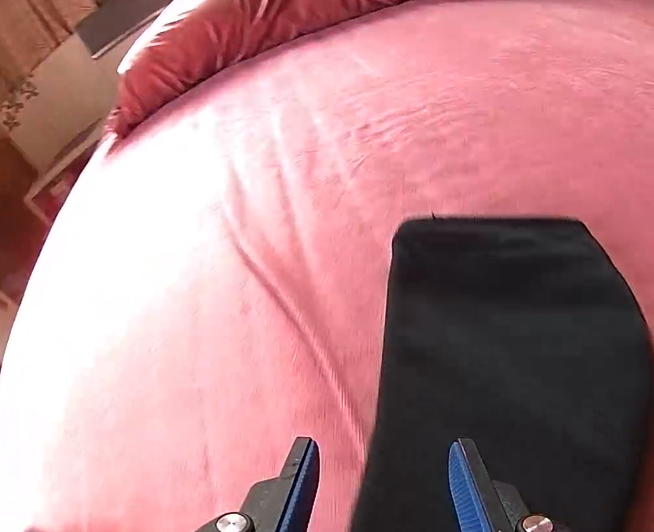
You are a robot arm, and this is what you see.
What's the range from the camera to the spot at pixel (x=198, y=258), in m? 0.35
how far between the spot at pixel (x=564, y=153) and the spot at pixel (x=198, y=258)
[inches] 13
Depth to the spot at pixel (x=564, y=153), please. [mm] 274
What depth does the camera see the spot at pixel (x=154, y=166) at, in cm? 57
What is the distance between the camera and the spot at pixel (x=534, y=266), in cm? 19
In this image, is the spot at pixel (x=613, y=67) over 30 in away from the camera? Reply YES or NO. NO
